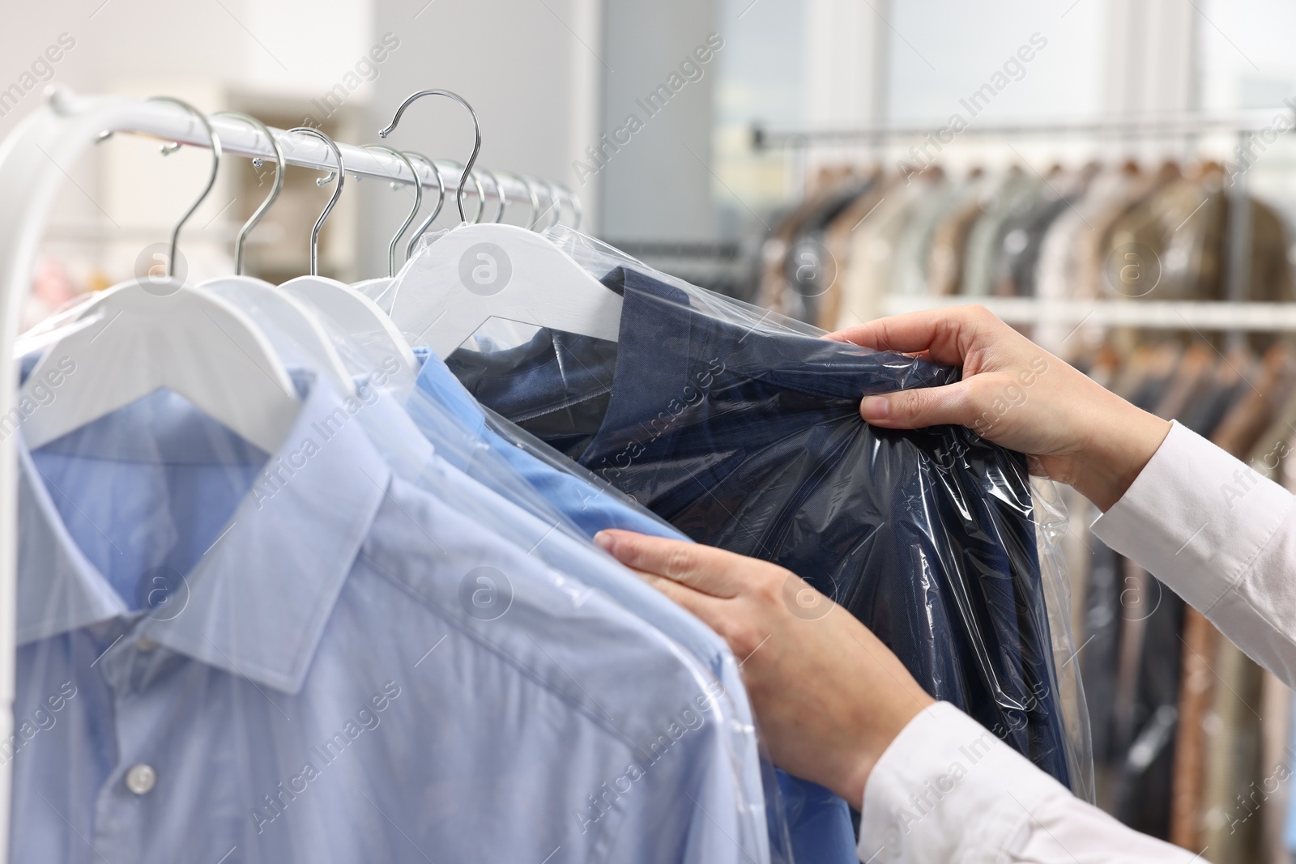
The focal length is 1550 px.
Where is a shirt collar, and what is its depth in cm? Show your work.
Location: (241, 566)
Edges: (19, 626), (381, 501)
Span in pixels = sqrt((381 - 19)^2 + (626 - 501)^2) = 383 px
True span: about 21.0 cm
Depth = focal length * true span / span in pixels = 1550 * 21.0 / 383 = 85.0 cm
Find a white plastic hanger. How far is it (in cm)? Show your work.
Location: (168, 355)
Edges: (32, 371), (271, 347)
Span in pixels = sqrt((271 - 32)^2 + (371 - 347)^2) = 240 px
True span: about 13.3 cm
Depth = focal length * true span / span in pixels = 1550 * 13.3 / 240 = 85.9 cm
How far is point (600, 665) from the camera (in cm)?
85.2
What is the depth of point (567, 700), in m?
0.856
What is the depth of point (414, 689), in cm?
86.9
